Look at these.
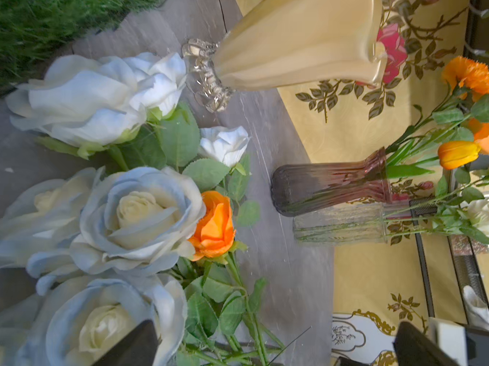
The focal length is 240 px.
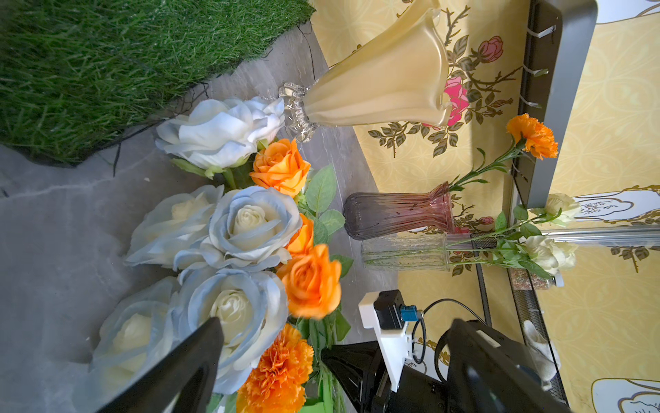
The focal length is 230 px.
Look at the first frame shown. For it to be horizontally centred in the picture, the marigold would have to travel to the left.
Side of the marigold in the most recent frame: right.
